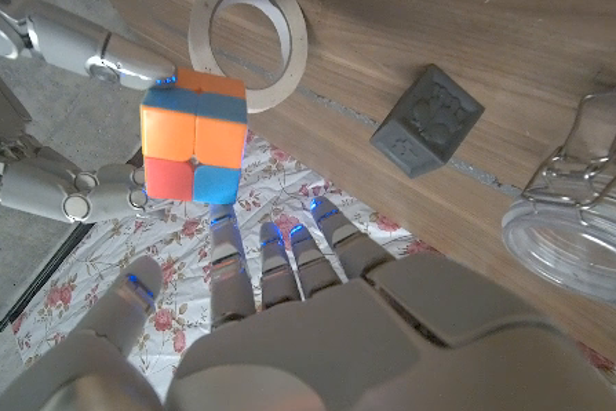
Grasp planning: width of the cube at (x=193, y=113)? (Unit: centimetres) 4.7 centimeters
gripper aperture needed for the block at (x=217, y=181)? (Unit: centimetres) 2.2 centimeters
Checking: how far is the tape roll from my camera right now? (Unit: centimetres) 29.0 centimeters
